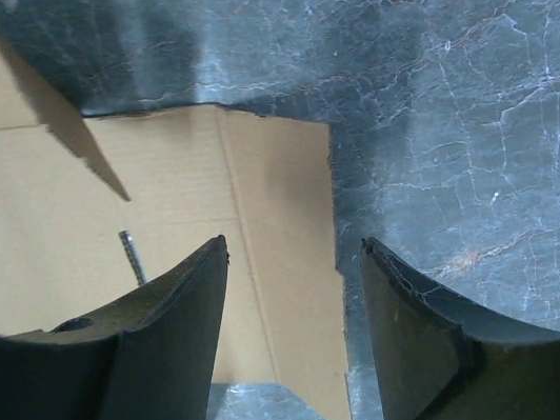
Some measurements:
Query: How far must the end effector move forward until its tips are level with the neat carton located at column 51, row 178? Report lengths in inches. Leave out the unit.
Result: 2.2
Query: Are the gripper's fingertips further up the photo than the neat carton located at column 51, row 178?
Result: no
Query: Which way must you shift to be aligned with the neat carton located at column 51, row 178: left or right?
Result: left
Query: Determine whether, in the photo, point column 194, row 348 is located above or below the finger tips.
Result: below
